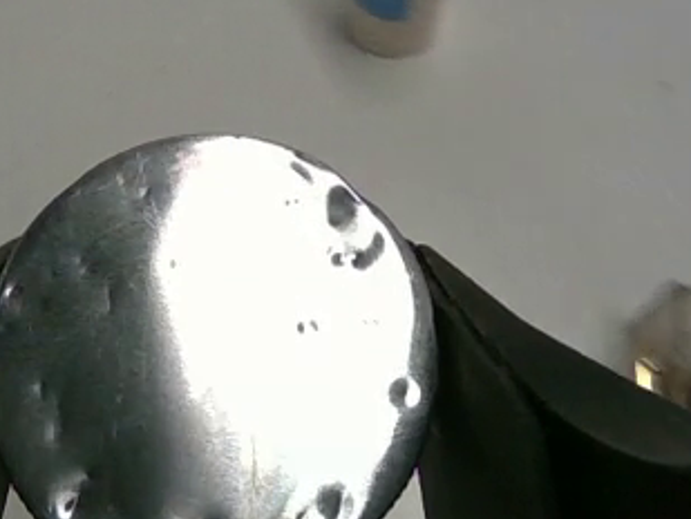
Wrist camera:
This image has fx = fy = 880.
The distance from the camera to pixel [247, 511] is 10.3 centimeters.
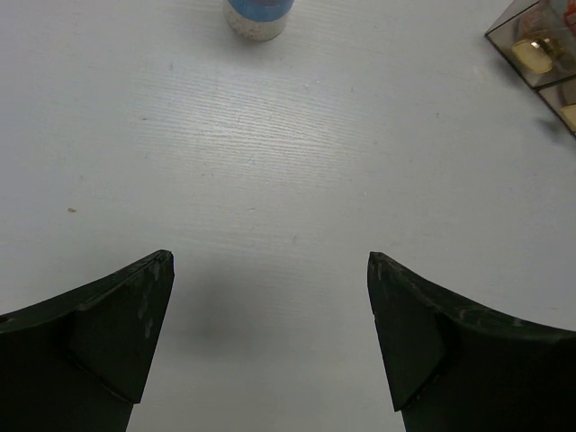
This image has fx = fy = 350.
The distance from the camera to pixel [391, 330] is 11.7 centimeters.
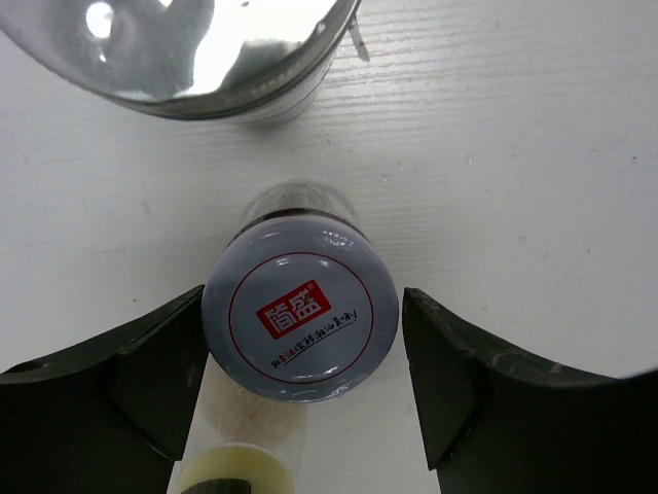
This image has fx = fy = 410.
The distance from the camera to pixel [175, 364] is 11.0 centimeters.
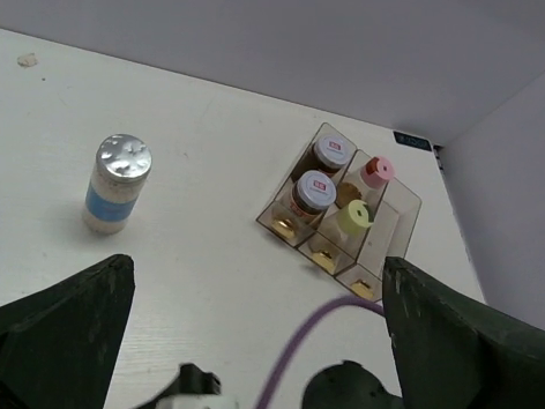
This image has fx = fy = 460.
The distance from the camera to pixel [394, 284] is 13.3 centimeters.
